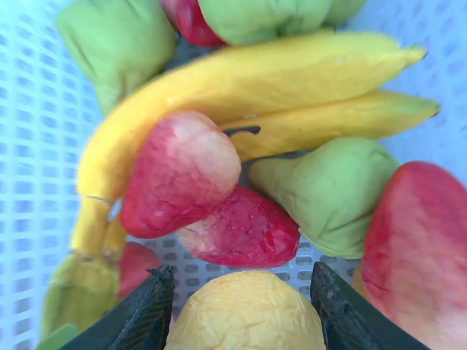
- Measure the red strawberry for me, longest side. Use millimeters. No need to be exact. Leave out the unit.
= 69
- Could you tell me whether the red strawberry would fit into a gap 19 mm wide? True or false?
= False.
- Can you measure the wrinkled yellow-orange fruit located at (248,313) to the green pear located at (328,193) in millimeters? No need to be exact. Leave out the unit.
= 77
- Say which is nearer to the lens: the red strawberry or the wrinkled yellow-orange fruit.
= wrinkled yellow-orange fruit
